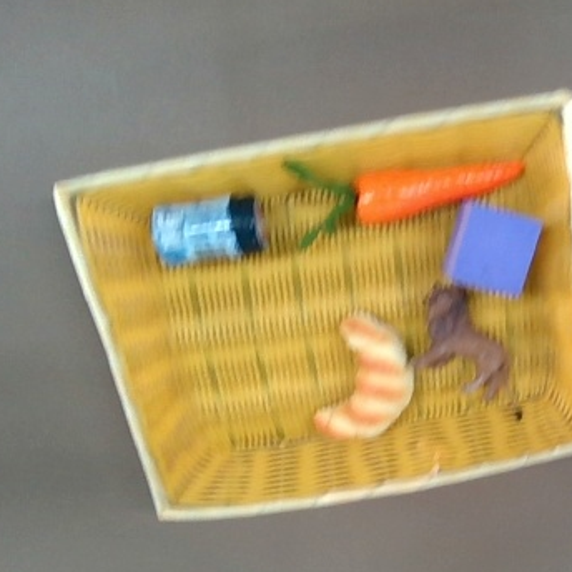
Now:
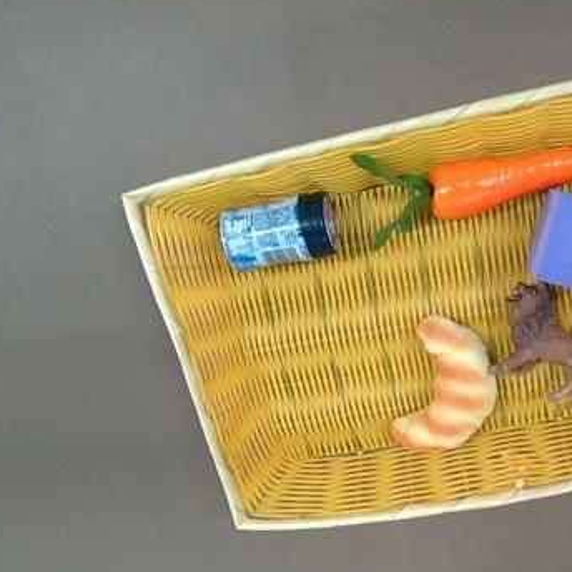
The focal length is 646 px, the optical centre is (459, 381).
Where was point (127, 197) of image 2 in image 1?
[59, 186]
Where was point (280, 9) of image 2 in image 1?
[215, 22]
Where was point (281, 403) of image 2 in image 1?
[206, 395]
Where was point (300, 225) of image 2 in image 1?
[230, 223]
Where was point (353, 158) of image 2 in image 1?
[284, 164]
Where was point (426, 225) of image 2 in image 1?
[350, 229]
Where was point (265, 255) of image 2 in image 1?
[195, 251]
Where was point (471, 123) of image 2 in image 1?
[394, 138]
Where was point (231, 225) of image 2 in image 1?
[164, 220]
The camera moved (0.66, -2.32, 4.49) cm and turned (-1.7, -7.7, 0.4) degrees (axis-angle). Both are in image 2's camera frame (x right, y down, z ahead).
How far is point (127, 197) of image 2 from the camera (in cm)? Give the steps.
Same point in image 1: (59, 186)
Lens distortion: too large to triangulate
Depth ≈ 45.0 cm
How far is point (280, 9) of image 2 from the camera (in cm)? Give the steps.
Same point in image 1: (215, 22)
Lens distortion: small
Without the rotation = (215, 22) rotated by (1.7, 7.7, -0.4) degrees = (304, 13)
Parallax in x = 304 − 280 = 24 px
Pixels from centre = 304 − 459 = -155 px
Depth = (focal length × move right − pixels from centre × move ahead) ÷ parallax = (646 × 0.66 − (-155) × 4.49) ÷ 24 = (426.36 − (-695.95)) ÷ 24 = 1122.31 ÷ 24 = 46.8 cm
